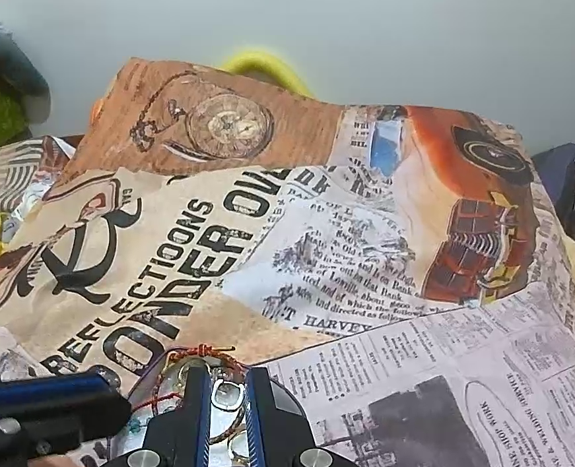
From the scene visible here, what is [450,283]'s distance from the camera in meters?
0.336

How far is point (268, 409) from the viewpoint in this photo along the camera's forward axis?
0.094m

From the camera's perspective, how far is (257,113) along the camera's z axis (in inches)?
23.98

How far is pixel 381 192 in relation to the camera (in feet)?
1.685

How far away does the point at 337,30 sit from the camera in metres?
1.237

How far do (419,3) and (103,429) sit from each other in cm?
140.5

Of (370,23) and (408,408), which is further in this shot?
(370,23)

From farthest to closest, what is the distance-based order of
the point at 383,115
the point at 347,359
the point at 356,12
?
1. the point at 356,12
2. the point at 383,115
3. the point at 347,359

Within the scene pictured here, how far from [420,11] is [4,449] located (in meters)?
1.434

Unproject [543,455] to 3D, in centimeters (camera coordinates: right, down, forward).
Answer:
(16.2, 12.3, 18.3)

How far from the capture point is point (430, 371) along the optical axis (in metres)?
0.243

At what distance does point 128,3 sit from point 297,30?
61.3 centimetres

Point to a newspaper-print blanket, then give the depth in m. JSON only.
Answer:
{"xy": [463, 373], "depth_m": 0.239}

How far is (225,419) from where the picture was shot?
0.626ft

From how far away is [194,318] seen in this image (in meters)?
0.263

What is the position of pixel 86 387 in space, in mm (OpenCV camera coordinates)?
(-71, 55, 127)

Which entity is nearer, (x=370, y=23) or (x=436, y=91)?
(x=370, y=23)

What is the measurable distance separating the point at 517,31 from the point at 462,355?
52.98 inches
